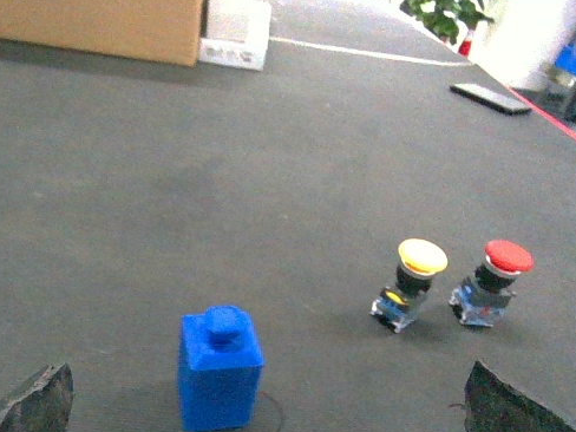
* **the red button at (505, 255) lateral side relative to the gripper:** Right.
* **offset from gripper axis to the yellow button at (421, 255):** 15.2 cm to the right, 11.0 cm down.
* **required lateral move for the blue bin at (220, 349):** Left.
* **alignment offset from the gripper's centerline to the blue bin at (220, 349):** 1.2 cm to the left, 11.4 cm down.
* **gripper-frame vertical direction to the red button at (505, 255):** Down.
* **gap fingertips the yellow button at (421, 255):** 32.8 cm.
